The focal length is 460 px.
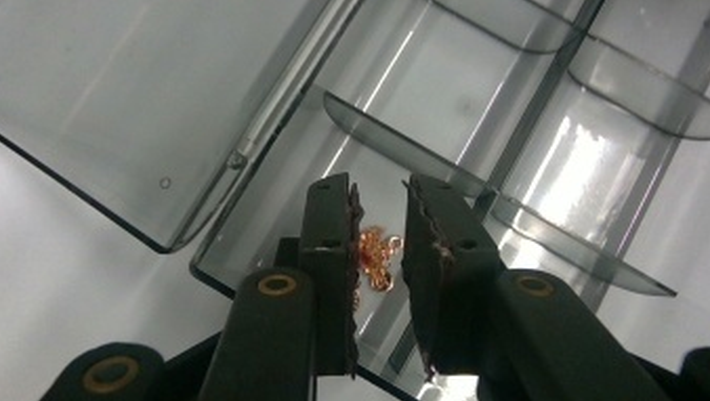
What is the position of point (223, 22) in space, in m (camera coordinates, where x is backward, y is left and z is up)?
(-0.164, 0.048, 0.065)

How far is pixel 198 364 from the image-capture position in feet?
0.210

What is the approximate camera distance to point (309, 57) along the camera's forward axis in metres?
0.117

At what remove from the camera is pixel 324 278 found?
7.6cm

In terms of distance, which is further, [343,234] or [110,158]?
[110,158]

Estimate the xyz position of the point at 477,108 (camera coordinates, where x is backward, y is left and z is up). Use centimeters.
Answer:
(-16.3, -4.3, 3.3)

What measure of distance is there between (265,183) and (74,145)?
0.069 metres

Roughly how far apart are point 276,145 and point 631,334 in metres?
0.139

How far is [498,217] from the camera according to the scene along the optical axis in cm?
15.5

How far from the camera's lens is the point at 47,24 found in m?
0.160

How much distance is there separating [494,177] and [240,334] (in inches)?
4.74

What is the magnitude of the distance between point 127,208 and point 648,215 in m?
0.182

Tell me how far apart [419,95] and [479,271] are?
0.101m

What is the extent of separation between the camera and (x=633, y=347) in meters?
0.160

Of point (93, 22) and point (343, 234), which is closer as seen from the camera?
point (343, 234)

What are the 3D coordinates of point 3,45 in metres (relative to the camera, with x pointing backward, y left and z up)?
(-0.158, 0.127, 0.056)

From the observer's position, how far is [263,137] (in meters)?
0.114

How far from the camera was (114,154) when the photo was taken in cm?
15.6

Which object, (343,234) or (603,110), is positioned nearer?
(343,234)

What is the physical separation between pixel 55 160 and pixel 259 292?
0.127 metres

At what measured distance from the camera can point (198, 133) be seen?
15.8 centimetres
